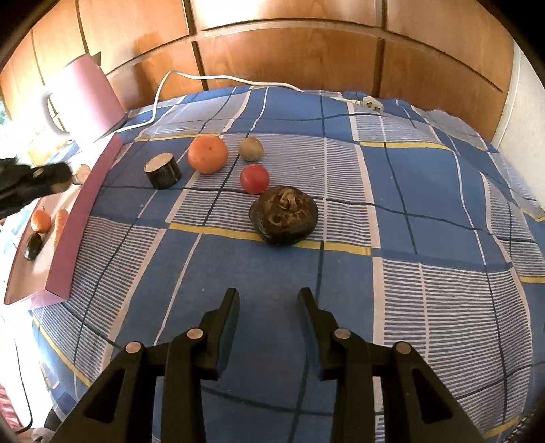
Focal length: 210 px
Which object has the smaller footprint in reality, the red tomato at (254, 176) or the dark lumpy fruit at (284, 214)?
A. the red tomato
B. the dark lumpy fruit
A
The blue checked cloth at (424, 248) is the target. Which way does the tan fruit at (250, 148) have to move in the image to reach it, right or left?
A. left
B. right
B
With the tan fruit at (250, 148) as the destination, does the dark lumpy fruit at (284, 214) travel closer to the camera or farther from the camera?
A. farther
B. closer
A
In the wrist camera image, does the red tomato at (254, 176) need to be moved right or left to be at the blue checked cloth at (424, 248)?
A. right
B. left
A
What depth direction, closer to the camera or farther from it, takes the tan fruit at (250, 148) to the blue checked cloth at (424, 248)?
A. closer
B. farther
A
What should the robot do to move the dark lumpy fruit at (284, 214) to where the red tomato at (254, 176) is? Give the distances along the camera's left/right, up/down and forward/back.
A. 2 centimetres to the right, then 4 centimetres up, then 3 centimetres forward
B. 2 centimetres to the left, then 4 centimetres up, then 3 centimetres forward
C. 2 centimetres to the left, then 4 centimetres down, then 3 centimetres forward
D. 2 centimetres to the right, then 4 centimetres down, then 3 centimetres forward
B
